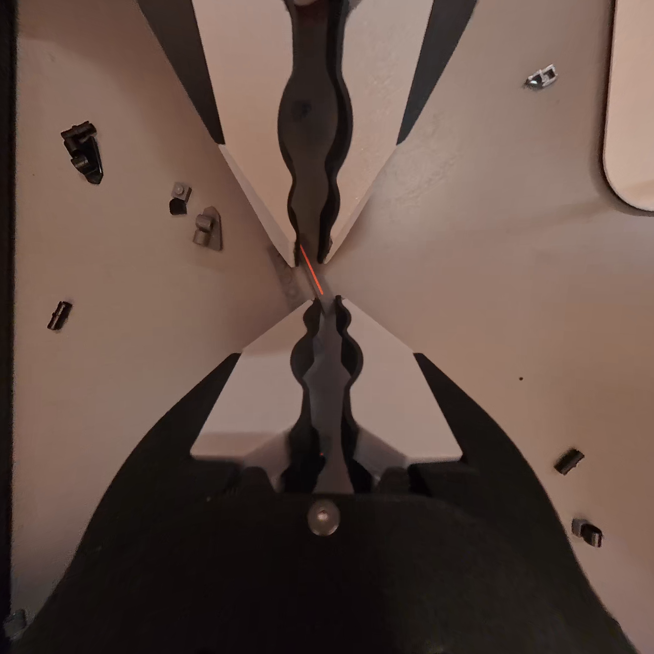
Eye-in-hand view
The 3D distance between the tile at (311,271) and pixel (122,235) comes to 10.7 centimetres.
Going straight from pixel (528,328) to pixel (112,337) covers 23.7 centimetres.
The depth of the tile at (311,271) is 15.5 centimetres.
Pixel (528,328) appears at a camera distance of 15.7 centimetres.
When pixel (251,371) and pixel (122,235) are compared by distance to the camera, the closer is pixel (251,371).
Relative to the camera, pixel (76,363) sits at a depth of 15.5 centimetres.
